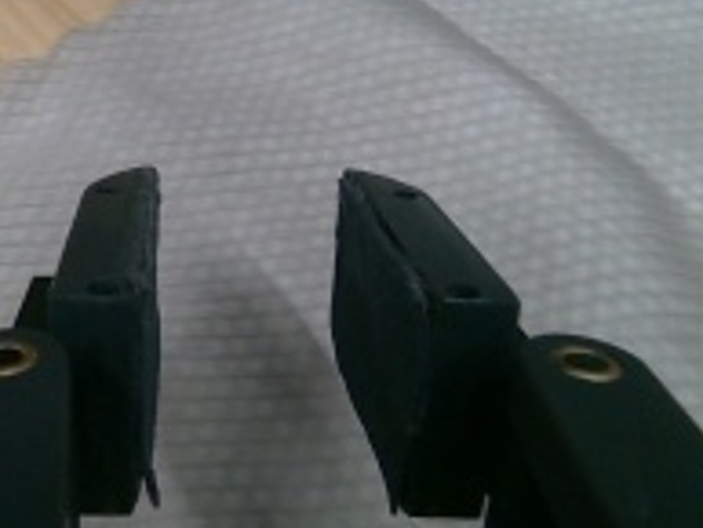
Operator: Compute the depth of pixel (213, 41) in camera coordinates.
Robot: 14.5cm.
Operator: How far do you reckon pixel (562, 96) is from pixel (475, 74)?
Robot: 1.5cm.
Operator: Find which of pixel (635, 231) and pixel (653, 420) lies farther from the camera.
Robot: Pixel (635, 231).
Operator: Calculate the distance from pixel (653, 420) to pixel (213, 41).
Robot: 10.5cm.
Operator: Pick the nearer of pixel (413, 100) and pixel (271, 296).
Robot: Pixel (271, 296).
